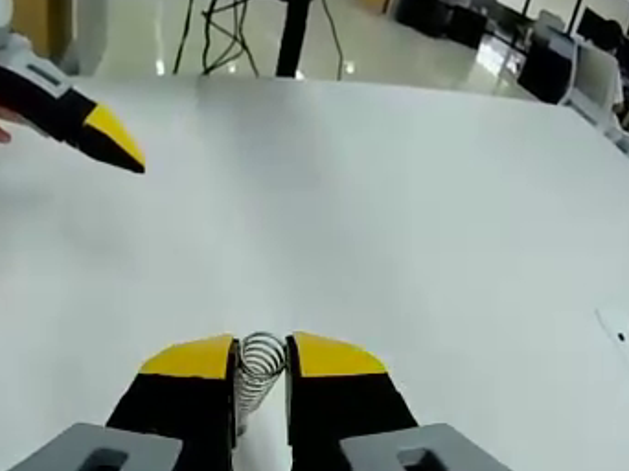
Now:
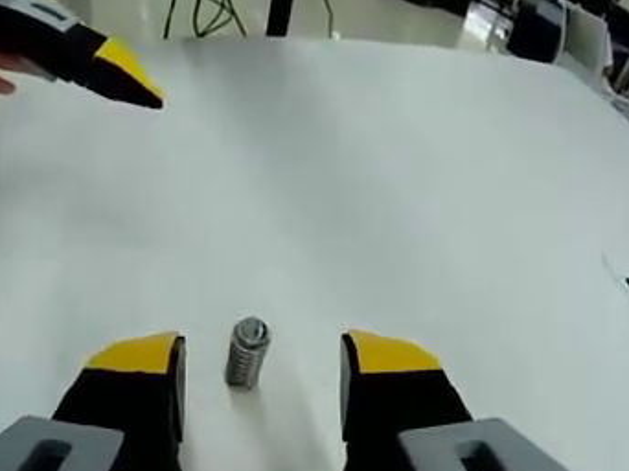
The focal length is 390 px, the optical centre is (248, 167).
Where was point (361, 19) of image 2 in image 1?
[374, 51]
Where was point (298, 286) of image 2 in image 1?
hidden
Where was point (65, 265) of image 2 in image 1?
[59, 299]
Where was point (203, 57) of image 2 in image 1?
[208, 96]
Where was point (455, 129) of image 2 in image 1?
[454, 175]
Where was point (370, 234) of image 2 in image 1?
[358, 284]
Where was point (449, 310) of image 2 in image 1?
[431, 362]
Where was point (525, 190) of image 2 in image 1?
[520, 239]
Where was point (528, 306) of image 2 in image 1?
[513, 358]
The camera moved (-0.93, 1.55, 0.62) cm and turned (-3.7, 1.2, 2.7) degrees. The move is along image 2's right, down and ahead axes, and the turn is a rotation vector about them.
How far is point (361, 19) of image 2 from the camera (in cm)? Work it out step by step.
In image 1: (374, 51)
Lens distortion: too large to triangulate
Depth ≈ 337.4 cm
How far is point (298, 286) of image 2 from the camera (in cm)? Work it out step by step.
In image 1: hidden, so can't triangulate
Depth ≈ 22.5 cm
